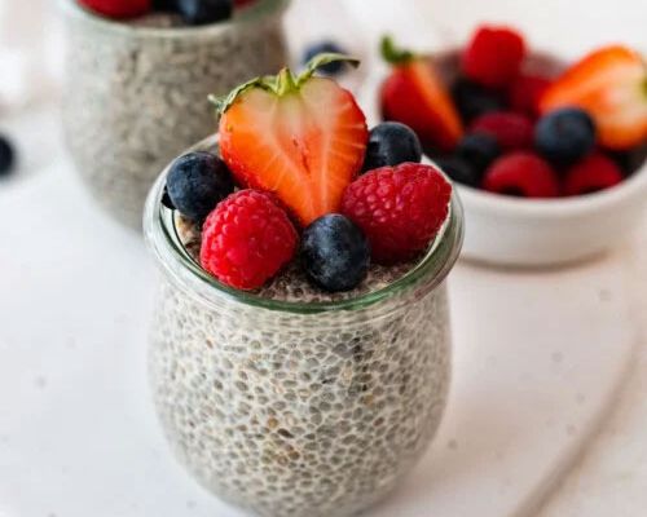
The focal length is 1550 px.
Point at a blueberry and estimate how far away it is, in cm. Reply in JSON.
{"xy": [334, 253], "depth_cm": 30.8}
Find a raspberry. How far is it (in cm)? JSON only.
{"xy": [399, 208], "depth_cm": 31.7}
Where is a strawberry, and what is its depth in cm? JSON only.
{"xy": [295, 138], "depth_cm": 32.5}
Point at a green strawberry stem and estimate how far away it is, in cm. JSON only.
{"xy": [281, 80], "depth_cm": 32.4}
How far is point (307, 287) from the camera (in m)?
0.32
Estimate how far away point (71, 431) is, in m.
0.38
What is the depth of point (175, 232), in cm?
33.1
